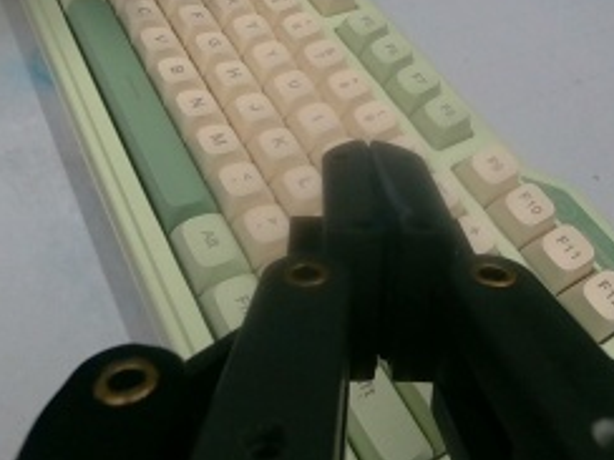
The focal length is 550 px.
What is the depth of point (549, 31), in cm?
33.5
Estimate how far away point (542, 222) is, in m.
0.18
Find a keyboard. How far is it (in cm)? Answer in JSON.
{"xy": [232, 66], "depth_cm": 21.3}
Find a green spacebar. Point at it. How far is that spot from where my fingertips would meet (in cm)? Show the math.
Where the fingertips would meet: pixel (366, 205), depth ≈ 11.2 cm
Green spacebar: pixel (182, 199), depth ≈ 17.3 cm
Ahead = object depth - fingertip depth = 17.3 - 11.2 = 6.1 cm
Right of the fingertips ≈ -5.3 cm
Down from the fingertips ≈ 0.2 cm
Distance = sqrt(ahead^2 + right^2 + down^2) = sqrt(6.1^2 + (-5.3)^2 + 0.2^2) = 8.1 cm
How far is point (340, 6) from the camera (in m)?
0.25
